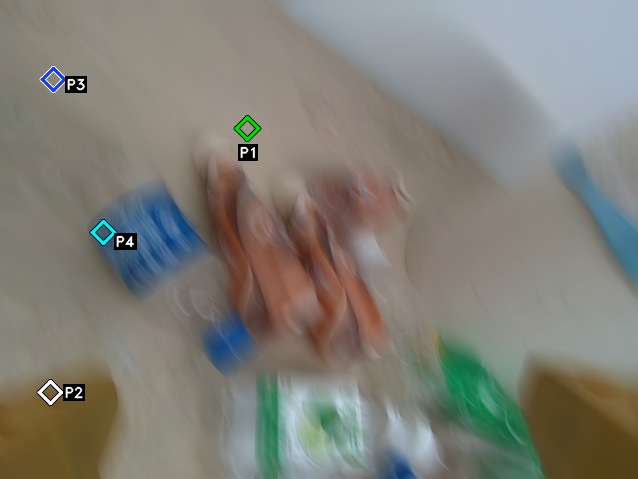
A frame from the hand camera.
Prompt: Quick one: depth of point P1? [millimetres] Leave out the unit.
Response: 411

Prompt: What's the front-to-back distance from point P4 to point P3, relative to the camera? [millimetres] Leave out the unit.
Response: 56

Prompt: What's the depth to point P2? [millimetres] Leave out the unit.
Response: 80

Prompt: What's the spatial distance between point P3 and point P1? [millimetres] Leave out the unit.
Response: 170

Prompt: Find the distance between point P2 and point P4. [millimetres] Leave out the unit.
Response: 179

